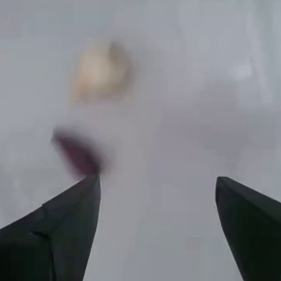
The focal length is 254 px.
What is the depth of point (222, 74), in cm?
20.4
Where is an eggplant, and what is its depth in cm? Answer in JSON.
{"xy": [77, 152], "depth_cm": 23.1}
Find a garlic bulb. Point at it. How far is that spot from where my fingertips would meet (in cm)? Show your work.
Where the fingertips would meet: at (160, 184), depth ≈ 10.9 cm
Garlic bulb: at (101, 70), depth ≈ 23.0 cm
Forward = object depth - fingertip depth = 23.0 - 10.9 = 12.1 cm
Right of the fingertips ≈ -4.3 cm
Down from the fingertips ≈ -8.3 cm
Straight-line distance = √(forward² + right² + down²) = √(12.1² + (-4.3)² + (-8.3)²) = 15.3 cm
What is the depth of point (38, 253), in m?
0.052
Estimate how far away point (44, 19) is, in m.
0.239
